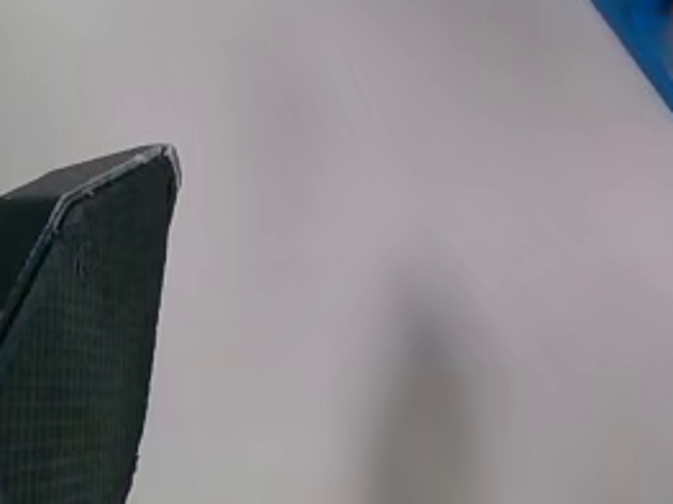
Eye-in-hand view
**Need the closer of the point at (65, 262) and the point at (587, 106) to the camera.**
point at (65, 262)

**So is the point at (436, 244) further from the camera than 40 centimetres, would you say?**
No.

**Of the point at (98, 367) and the point at (564, 49), which sits deeper in the scene?**
point at (564, 49)

**What depth would a depth sensor at the camera report for the point at (546, 454) in cm? Just the number.**
17.9

